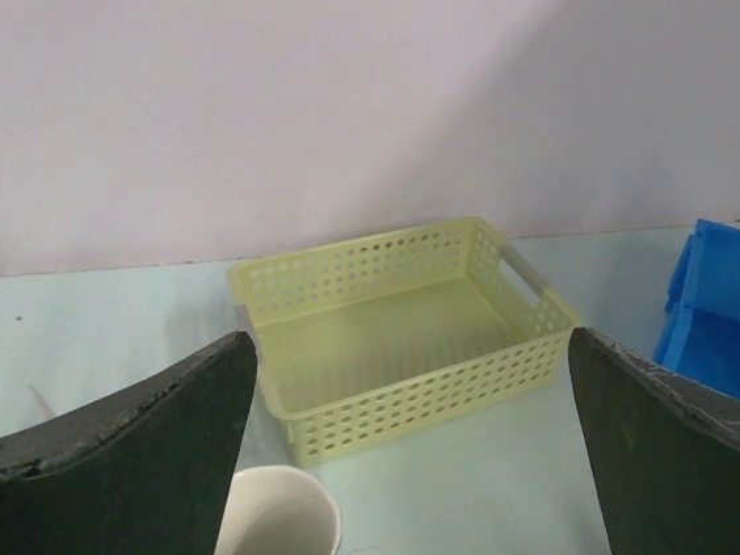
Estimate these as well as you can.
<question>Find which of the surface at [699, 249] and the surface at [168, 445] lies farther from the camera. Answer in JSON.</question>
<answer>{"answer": "surface at [699, 249]"}</answer>
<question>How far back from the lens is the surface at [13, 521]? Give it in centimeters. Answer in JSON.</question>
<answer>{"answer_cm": 6}</answer>
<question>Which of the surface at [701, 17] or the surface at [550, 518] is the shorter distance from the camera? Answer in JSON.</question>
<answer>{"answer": "surface at [550, 518]"}</answer>
